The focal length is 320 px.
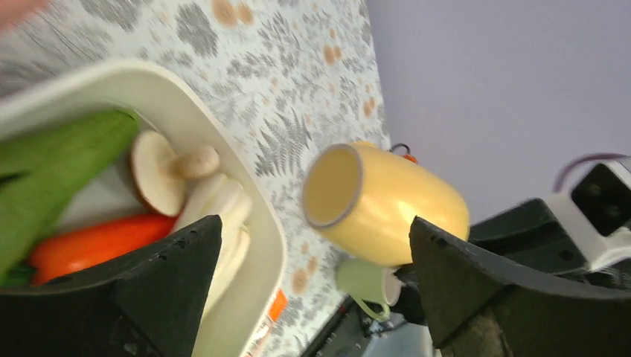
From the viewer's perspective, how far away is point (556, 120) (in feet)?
2.38

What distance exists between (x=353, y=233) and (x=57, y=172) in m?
0.21

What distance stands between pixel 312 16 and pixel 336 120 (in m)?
0.20

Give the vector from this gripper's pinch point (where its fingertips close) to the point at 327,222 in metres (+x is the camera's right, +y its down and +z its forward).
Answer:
(0.008, 0.005, 0.041)

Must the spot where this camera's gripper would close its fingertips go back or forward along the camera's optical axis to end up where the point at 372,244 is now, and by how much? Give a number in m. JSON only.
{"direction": "forward", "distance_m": 0.041}

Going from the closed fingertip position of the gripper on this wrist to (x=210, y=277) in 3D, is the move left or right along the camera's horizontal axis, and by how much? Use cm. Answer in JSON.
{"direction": "left", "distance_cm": 4.4}

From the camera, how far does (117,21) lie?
1.018ft

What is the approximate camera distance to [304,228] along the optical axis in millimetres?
542

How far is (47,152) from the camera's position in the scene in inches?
8.64

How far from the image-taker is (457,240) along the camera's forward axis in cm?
10.9

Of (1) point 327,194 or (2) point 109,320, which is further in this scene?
(1) point 327,194

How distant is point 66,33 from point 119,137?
0.345ft

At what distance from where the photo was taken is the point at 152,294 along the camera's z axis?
0.09m

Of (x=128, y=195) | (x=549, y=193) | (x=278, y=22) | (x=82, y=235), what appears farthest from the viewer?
(x=549, y=193)

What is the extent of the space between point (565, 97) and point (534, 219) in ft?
2.15

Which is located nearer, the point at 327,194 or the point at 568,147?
the point at 327,194

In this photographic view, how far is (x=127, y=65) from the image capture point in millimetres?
238

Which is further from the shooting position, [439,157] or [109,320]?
[439,157]

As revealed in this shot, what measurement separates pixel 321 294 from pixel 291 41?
0.44m

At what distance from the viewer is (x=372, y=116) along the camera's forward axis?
0.79 meters

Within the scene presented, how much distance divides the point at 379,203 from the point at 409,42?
0.79 metres

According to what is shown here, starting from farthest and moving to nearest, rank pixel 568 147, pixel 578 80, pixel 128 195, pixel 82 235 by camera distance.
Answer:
pixel 568 147, pixel 578 80, pixel 128 195, pixel 82 235

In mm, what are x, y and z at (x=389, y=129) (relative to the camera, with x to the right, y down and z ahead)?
(200, -146, 882)

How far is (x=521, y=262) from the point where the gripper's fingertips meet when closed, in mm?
164

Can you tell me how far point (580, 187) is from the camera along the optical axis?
233 mm

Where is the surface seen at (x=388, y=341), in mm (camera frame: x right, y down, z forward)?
(179, 399, 794)

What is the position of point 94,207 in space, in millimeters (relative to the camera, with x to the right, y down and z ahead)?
(-197, 23, 281)
